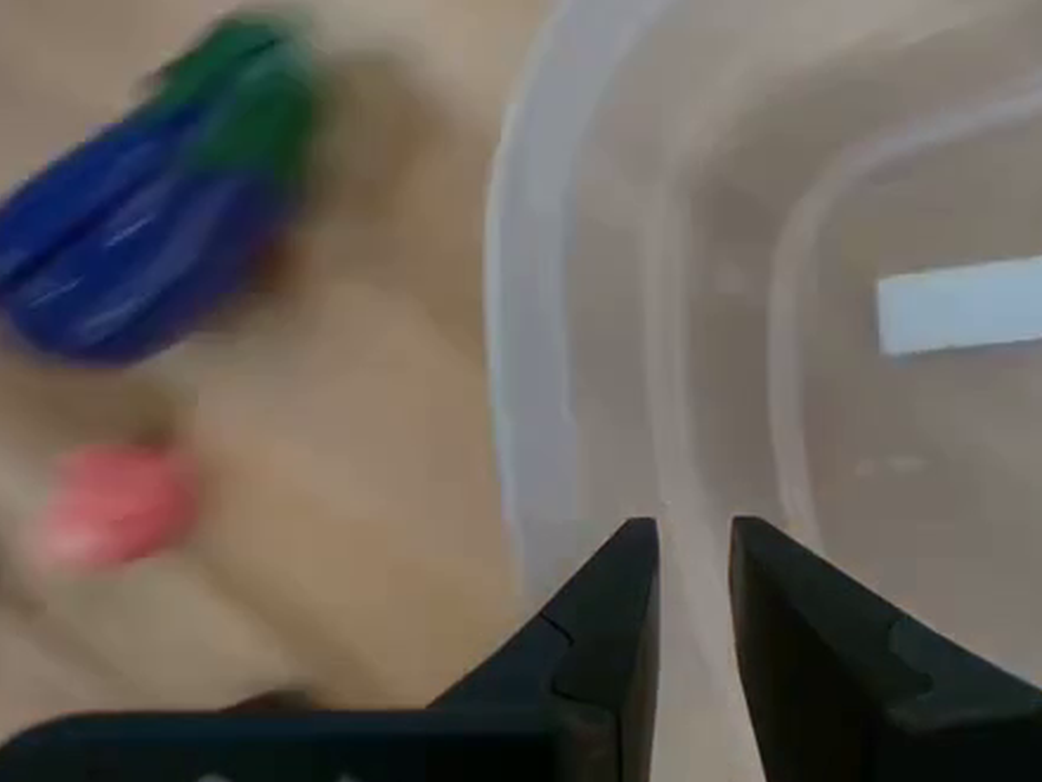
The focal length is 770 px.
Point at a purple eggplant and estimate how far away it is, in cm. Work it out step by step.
Location: (128, 192)
Edges: (15, 333), (317, 83)
Span in the image = √((317 − 15)² + (333 − 83)²) = 392 px
Actual span ≈ 6.5 cm
Distance from the camera = focal length × actual span ÷ span in the image = 770 × 6.5 ÷ 392 = 12.8 cm
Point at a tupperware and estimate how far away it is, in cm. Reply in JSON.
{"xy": [925, 298], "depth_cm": 12.5}
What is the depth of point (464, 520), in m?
0.156
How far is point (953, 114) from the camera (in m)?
0.117
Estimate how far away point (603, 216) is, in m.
0.134
